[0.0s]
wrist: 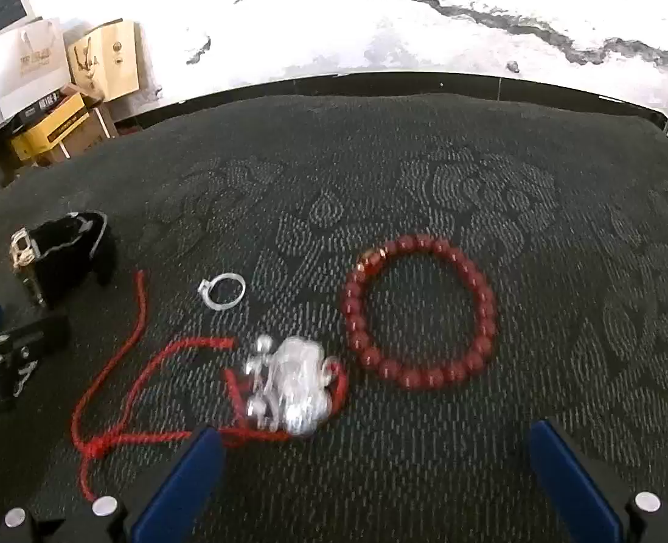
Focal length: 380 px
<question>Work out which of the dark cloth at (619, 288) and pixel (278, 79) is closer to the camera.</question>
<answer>the dark cloth at (619, 288)</answer>
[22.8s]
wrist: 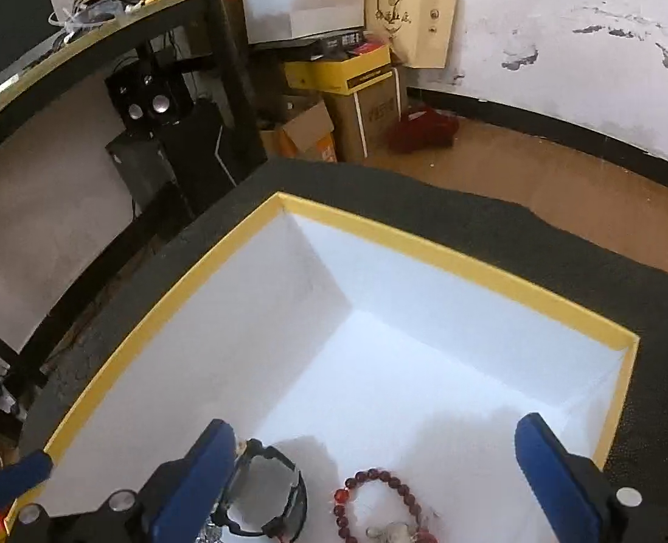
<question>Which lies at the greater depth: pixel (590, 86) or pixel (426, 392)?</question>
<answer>pixel (590, 86)</answer>
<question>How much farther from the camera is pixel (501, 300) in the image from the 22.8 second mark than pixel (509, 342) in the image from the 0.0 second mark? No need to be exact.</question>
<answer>55 mm</answer>
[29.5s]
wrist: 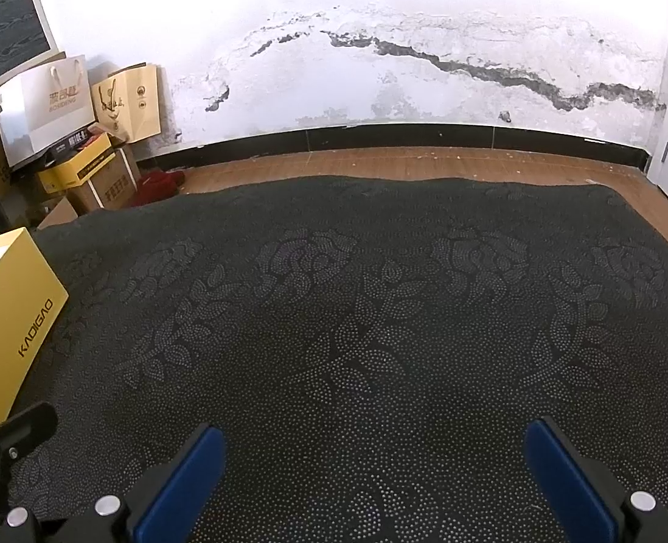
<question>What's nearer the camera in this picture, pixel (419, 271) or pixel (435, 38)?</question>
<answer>pixel (419, 271)</answer>
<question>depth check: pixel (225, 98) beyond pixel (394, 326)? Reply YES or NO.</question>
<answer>YES</answer>
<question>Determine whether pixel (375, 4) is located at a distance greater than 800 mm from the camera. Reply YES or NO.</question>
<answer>YES</answer>
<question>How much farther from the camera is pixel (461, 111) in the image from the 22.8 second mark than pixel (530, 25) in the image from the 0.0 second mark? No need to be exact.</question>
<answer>392 mm</answer>
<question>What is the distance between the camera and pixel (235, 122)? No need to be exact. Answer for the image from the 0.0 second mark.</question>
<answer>285 mm</answer>
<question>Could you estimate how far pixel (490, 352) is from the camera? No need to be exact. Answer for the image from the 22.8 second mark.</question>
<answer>218 mm</answer>
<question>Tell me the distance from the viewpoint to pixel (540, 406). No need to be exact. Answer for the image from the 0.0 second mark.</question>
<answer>106 mm</answer>
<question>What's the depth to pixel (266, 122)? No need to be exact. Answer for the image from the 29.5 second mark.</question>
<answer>1532 mm</answer>
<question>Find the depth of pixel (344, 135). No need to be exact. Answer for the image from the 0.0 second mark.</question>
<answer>239 mm</answer>
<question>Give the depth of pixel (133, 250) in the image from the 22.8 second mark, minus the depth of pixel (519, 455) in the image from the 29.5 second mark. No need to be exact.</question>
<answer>1015 mm</answer>
